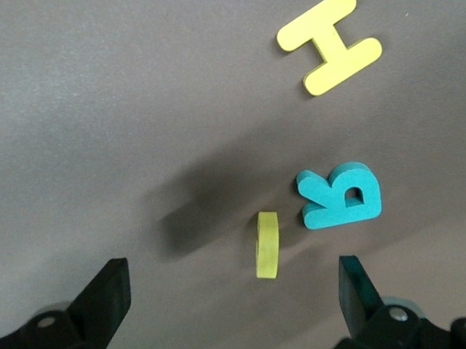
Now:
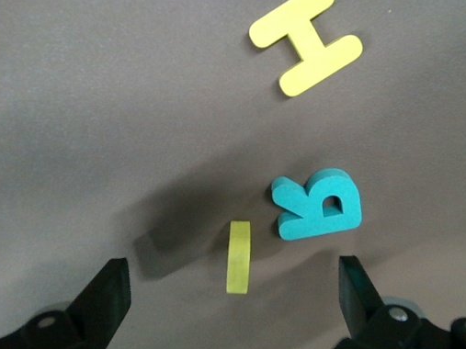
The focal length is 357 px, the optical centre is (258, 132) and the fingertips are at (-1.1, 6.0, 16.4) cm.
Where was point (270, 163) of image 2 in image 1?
[295, 158]
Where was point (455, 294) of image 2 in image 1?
[463, 282]
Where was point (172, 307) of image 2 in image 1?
[200, 289]
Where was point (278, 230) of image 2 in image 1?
[304, 219]
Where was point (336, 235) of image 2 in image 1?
[358, 224]
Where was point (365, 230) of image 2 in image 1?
[384, 219]
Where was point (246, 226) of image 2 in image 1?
[274, 216]
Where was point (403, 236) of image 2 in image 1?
[420, 225]
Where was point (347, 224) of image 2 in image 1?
[368, 214]
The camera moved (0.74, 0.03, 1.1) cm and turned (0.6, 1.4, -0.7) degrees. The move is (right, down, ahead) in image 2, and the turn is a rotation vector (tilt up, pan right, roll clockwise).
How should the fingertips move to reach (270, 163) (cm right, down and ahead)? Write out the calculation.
In image 1: (295, 158)
Lens distortion: small
Corrected for the turn = (295, 158) rotated by (-0.6, -1.4, 0.7) degrees = (286, 162)
Shift in x = 286 - 270 = 16 px
Pixels from centre = 286 - 258 = 28 px
Depth = (focal length * move right - pixels from centre * move ahead) / shift = (357 * 0.74 - 28 * 1.1) / 16 = (264.18 - 30.8) / 16 = 233.38 / 16 = 14.6 cm
Right of the camera = (x - centre x) * depth / focal length = (270 - 258) * 14.6 / 357 = 0.5 cm
Down from the camera = (y - centre y) * depth / focal length = (163 - 132) * 14.6 / 357 = 1.3 cm
Offset = (right, down, depth) - fingertips = (0.5, 1.3, 14.6) - (-1.1, 6.0, 16.4) = (1.6, -4.7, -1.8) cm
Between the fingers? no
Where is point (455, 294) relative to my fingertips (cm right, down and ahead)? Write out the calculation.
In image 1: (463, 282)
Lens distortion: small
Corrected for the turn = (463, 282) rotated by (-0.6, -1.4, 0.7) degrees = (451, 287)
Shift in y = 287 - 294 = -7 px, too small to triangulate
Depth: about 17.0 cm
Right of the camera = (x - centre x) * depth / focal length = (455 - 258) * 17.0 / 357 = 9.4 cm
Down from the camera = (y - centre y) * depth / focal length = (294 - 132) * 17.0 / 357 = 7.7 cm
Offset = (right, down, depth) - fingertips = (9.4, 7.7, 17.0) - (-1.1, 6.0, 16.4) = (10.5, 1.7, 0.6) cm
Between the fingers? no
